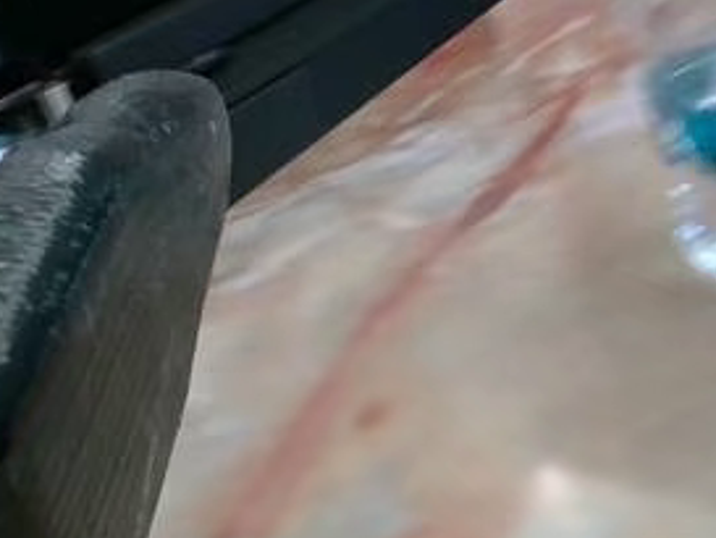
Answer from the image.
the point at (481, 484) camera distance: 0.29 metres.
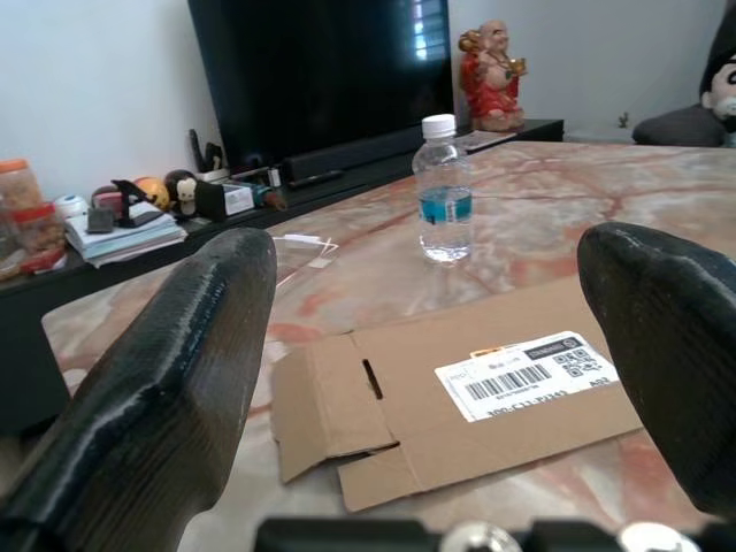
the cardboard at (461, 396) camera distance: 0.26 metres.
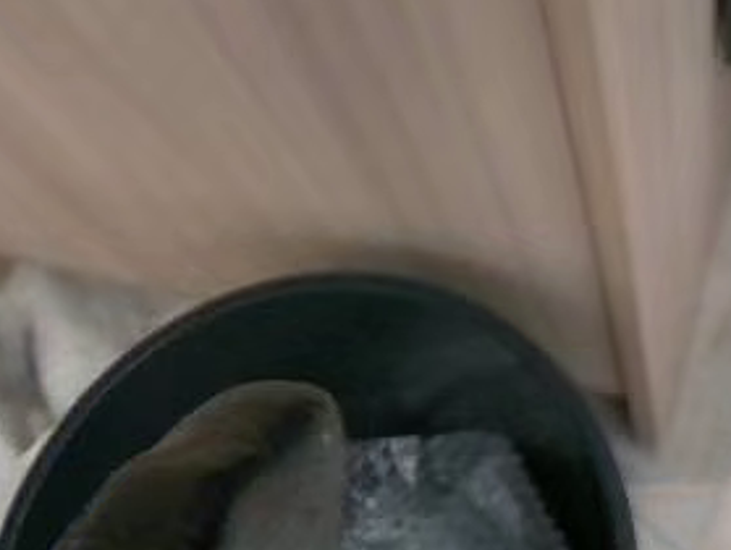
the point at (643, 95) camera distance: 0.41 metres.
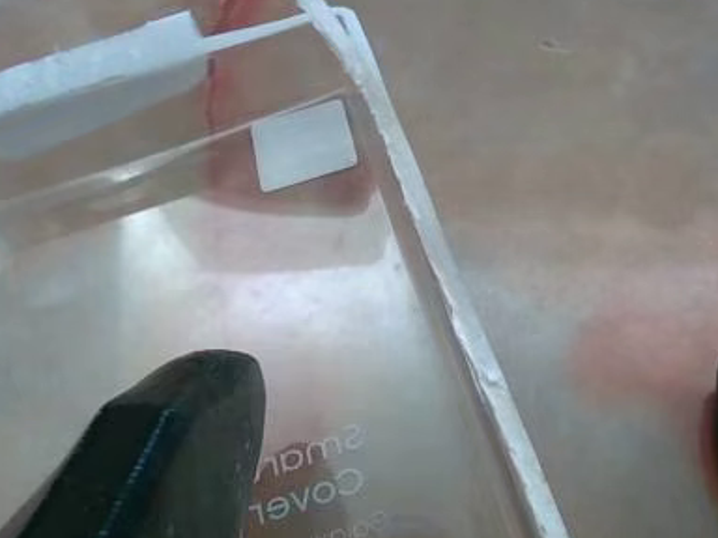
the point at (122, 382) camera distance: 0.12 metres.
